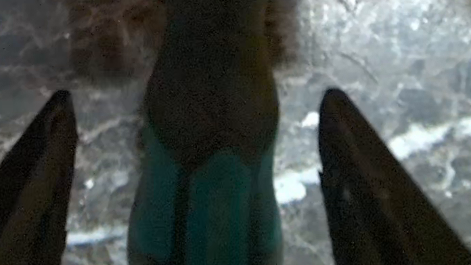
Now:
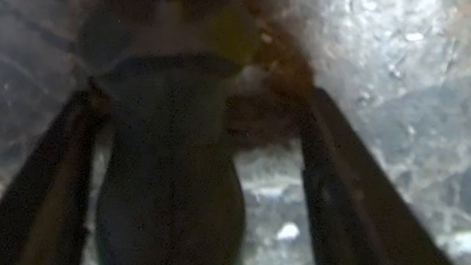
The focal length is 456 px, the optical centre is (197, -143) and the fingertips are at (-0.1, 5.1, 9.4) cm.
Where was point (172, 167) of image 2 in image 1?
[225, 48]
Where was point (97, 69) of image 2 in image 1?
out of view
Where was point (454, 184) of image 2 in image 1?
[461, 71]
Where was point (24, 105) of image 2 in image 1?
out of view
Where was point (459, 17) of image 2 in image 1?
out of view
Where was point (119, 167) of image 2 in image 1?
[175, 50]
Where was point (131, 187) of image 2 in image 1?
[186, 67]
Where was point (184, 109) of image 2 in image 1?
out of view
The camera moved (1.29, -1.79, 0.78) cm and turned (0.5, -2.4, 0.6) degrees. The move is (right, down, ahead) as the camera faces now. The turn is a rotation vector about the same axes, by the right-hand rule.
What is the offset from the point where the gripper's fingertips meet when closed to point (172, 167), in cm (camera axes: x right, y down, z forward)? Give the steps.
Same point in image 1: (225, 48)
Lens distortion: small
With the camera's turn undone = (225, 48) rotated by (-0.5, 2.4, -0.6) degrees = (246, 53)
Parallax in y = 53 − 167 = -114 px
Pixels from centre = 53 − (-143) = 196 px
Depth = (focal length × move down − pixels from centre × move ahead) / parallax = (456 × (-1.79) − 196 × 0.78) / (-114) = (-816.24 − 152.88) / (-114) = -969.12 / (-114) = 8.5 cm
Right of the camera ≈ -0.5 cm
Down from the camera ≈ 5.4 cm
Offset = (right, down, depth) − fingertips = (-0.5, 5.4, 8.5) − (-0.1, 5.1, 9.4) = (-0.4, 0.3, -0.9) cm
Between the fingers? yes
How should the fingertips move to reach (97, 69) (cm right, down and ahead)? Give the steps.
Same point in image 1: out of view, so can't triangulate
Estimated depth ≈ 7.9 cm
Right of the camera ≈ -1.7 cm
Down from the camera ≈ 3.4 cm
Offset = (right, down, depth) − fingertips = (-1.7, 3.4, 7.9) − (-0.1, 5.1, 9.4) = (-1.6, -1.7, -1.5) cm
Between the fingers? no
